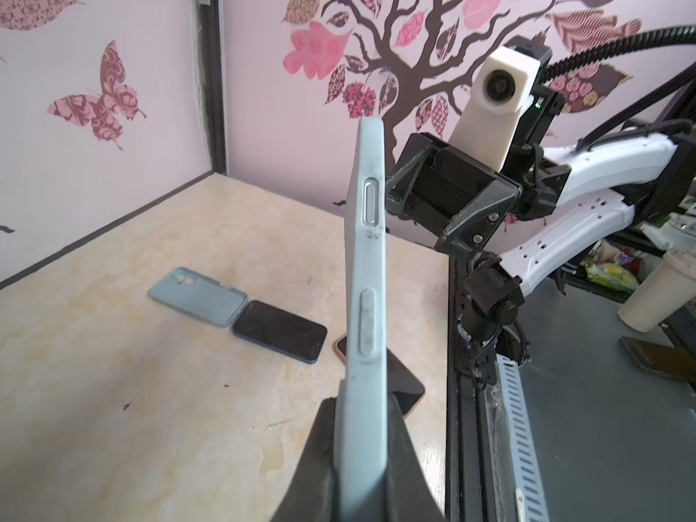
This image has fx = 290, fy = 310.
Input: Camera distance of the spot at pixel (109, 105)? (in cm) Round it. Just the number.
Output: 59
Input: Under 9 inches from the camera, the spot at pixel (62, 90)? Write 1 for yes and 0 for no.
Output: 0
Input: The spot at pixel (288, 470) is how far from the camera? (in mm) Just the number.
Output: 361
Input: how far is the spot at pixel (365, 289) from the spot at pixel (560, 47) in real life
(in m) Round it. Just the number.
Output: 0.78
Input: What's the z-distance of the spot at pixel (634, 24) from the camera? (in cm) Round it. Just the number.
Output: 53
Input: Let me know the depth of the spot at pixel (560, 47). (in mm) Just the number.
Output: 578
